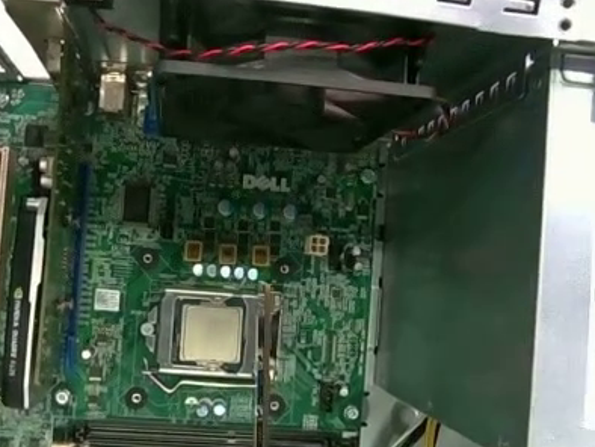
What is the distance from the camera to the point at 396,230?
336mm

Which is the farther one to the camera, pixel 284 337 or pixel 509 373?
pixel 284 337

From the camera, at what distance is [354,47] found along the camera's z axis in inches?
7.52

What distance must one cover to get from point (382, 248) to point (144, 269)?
13.7cm

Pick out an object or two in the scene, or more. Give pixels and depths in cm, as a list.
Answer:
- motherboard (198,212): 32.5 cm
- vacant socket strip (168,443): 30.9 cm

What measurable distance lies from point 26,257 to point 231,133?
104 millimetres

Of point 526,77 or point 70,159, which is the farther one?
point 70,159

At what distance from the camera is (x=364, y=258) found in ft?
1.125

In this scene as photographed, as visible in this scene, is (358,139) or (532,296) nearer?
(532,296)

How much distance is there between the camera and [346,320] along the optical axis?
1.109 ft

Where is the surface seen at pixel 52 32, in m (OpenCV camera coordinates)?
(-0.102, -0.080, 0.243)

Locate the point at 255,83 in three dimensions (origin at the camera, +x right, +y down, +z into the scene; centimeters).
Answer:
(-1.3, -4.4, 19.2)

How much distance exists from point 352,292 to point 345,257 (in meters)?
0.020

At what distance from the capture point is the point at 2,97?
0.307m

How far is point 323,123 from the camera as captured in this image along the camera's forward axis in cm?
24.7

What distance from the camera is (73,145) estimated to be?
270 millimetres

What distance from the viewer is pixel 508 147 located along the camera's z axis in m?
0.234

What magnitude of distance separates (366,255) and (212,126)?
0.128m
